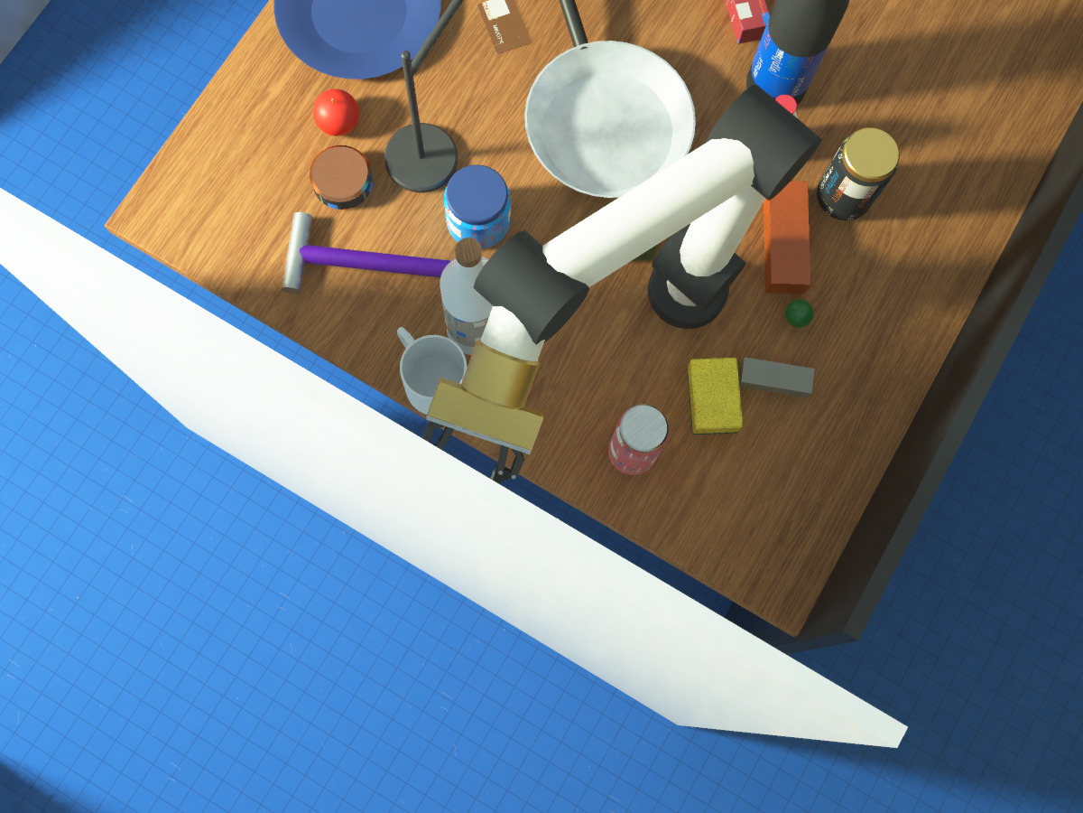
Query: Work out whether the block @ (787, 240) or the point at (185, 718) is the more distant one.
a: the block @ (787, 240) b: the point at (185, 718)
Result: b
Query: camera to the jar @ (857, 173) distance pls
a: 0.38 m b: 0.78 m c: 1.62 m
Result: c
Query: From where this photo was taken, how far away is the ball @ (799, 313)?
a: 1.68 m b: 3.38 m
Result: a
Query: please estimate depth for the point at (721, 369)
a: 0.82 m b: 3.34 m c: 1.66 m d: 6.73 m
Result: c
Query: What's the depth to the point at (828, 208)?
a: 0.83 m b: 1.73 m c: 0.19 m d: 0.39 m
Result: b
